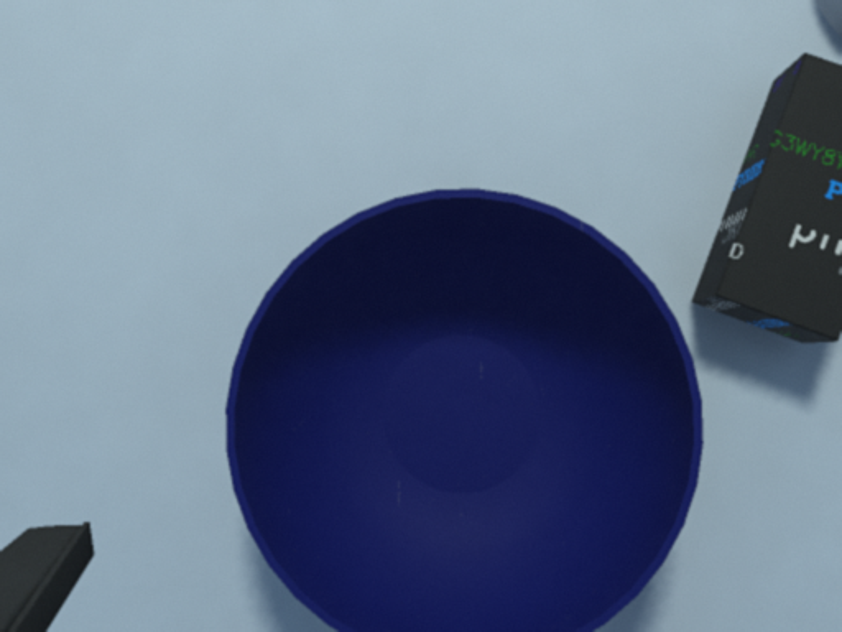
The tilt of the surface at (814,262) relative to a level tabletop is 0 degrees.
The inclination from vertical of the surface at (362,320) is 50 degrees.
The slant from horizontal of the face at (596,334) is 48 degrees.
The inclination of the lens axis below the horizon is 86 degrees.
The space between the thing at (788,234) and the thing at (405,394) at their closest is 2.8 centimeters.
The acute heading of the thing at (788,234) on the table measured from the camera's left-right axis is 69 degrees.
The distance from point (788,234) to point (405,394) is 15.5 centimeters.
